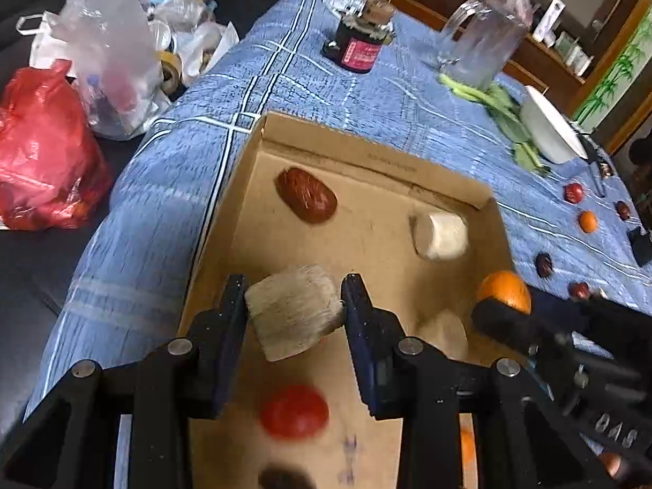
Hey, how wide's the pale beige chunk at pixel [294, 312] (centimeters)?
Around 3.2 centimeters
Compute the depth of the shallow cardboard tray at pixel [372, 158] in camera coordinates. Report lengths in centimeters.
Around 23.9 centimeters
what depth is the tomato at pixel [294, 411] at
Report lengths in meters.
Around 0.126 meters
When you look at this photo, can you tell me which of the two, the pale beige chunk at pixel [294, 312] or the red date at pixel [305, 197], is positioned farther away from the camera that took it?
The red date
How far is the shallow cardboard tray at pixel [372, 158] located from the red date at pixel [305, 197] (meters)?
Around 0.066 meters
